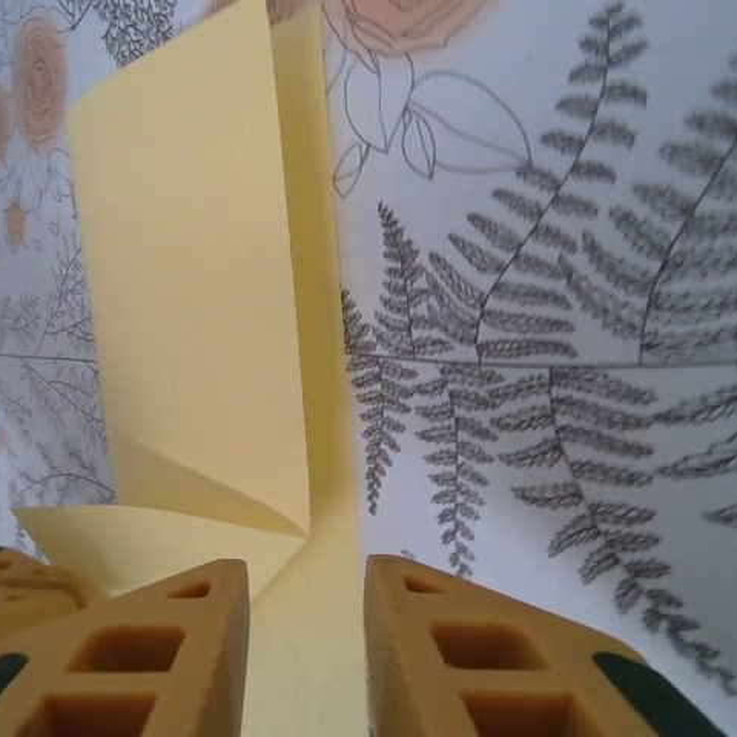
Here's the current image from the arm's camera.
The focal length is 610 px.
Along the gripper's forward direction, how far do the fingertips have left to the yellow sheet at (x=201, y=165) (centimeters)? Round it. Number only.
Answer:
8
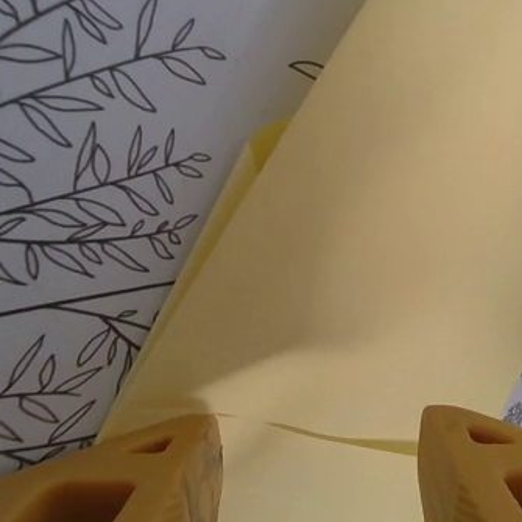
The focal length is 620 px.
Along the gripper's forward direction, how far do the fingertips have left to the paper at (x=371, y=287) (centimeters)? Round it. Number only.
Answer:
2
